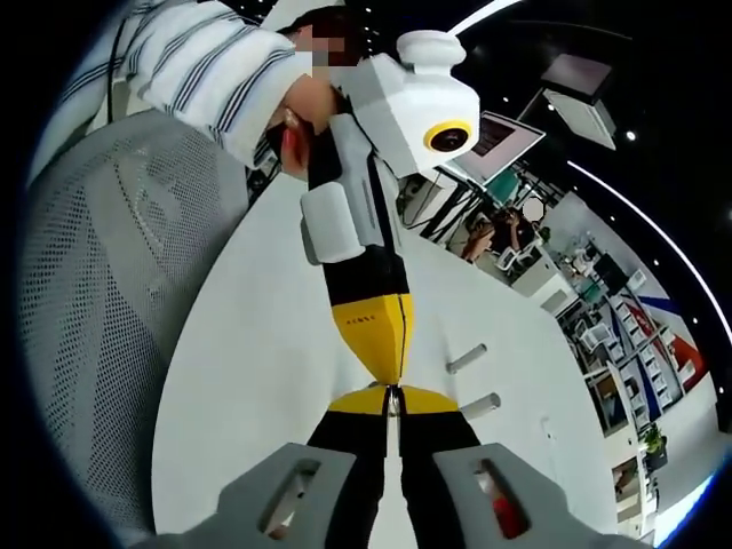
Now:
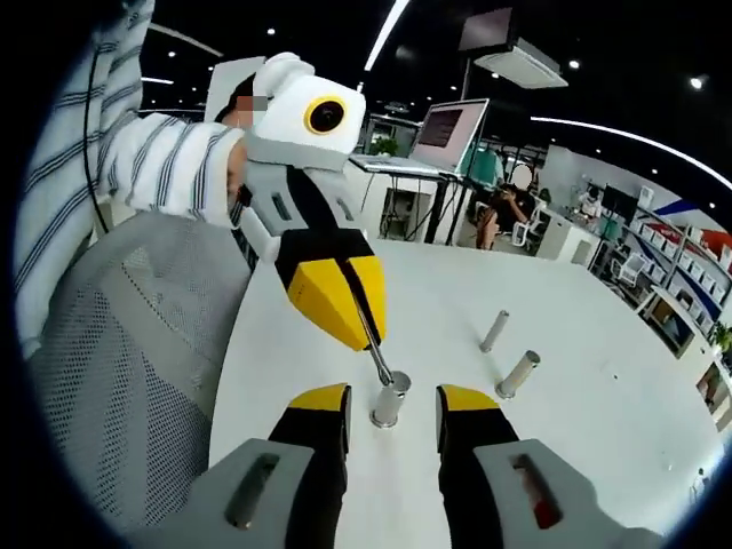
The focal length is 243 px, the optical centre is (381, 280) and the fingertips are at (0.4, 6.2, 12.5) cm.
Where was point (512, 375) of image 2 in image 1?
[471, 407]
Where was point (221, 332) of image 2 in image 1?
[198, 262]
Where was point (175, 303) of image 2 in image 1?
[156, 206]
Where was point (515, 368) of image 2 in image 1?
[475, 402]
